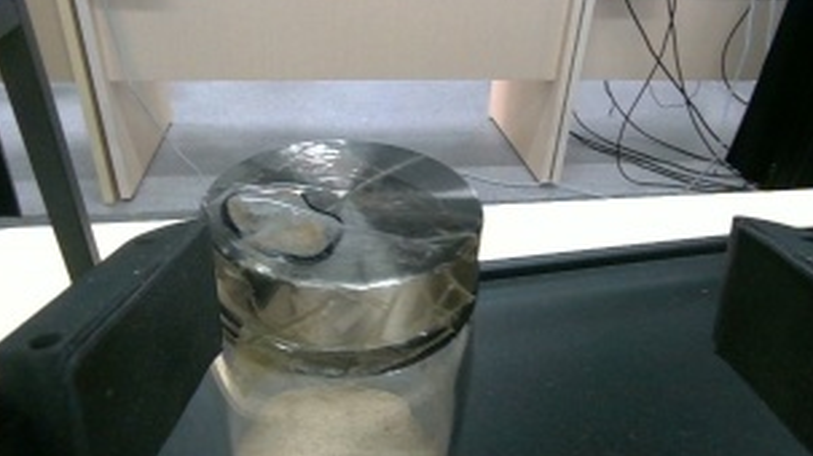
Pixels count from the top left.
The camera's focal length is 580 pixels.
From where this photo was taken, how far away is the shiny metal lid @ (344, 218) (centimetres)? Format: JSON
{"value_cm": 10.5}

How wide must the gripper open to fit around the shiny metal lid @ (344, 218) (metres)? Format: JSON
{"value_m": 0.044}

